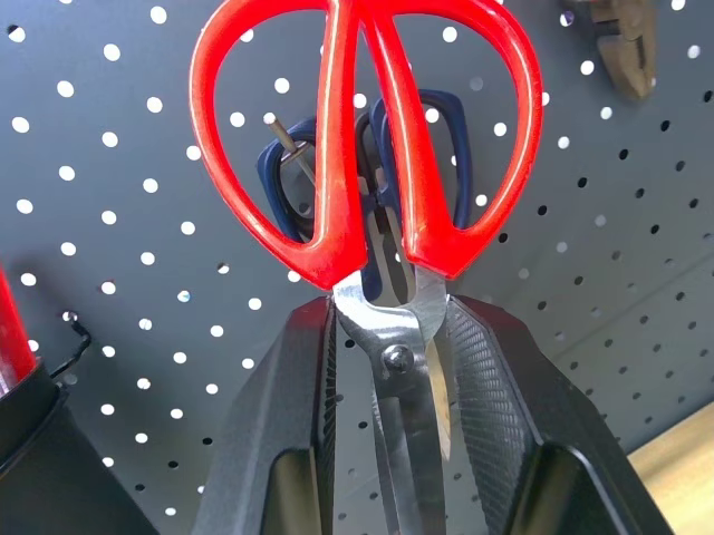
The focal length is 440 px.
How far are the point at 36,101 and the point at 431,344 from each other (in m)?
0.18

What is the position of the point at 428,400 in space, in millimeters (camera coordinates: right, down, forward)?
(15, 29, 95)

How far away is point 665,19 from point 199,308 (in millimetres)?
250

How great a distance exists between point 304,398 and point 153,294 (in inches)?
6.35

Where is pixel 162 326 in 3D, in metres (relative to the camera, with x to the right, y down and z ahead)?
(-0.092, 0.028, 0.207)

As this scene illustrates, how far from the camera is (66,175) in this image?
0.18 m

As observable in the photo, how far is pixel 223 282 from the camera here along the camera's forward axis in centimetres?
20.4

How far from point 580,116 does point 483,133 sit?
49 mm

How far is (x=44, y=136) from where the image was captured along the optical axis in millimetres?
174

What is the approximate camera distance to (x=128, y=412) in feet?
0.72

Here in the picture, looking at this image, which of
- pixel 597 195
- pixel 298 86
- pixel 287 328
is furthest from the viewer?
pixel 597 195

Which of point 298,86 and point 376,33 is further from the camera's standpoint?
point 298,86

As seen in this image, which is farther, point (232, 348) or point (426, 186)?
point (232, 348)

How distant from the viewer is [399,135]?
0.09 metres

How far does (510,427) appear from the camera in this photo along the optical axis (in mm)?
65

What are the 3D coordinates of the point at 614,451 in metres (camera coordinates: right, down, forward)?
(0.035, 0.025, 0.059)

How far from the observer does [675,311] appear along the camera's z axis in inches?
10.24

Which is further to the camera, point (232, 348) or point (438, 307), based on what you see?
point (232, 348)

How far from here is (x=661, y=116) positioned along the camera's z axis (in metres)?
0.21

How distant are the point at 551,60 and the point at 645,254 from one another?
12.1 centimetres

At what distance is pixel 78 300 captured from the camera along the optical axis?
197 millimetres

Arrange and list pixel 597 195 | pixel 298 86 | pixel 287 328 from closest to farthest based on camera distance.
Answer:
pixel 287 328
pixel 298 86
pixel 597 195

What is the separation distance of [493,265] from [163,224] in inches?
6.32
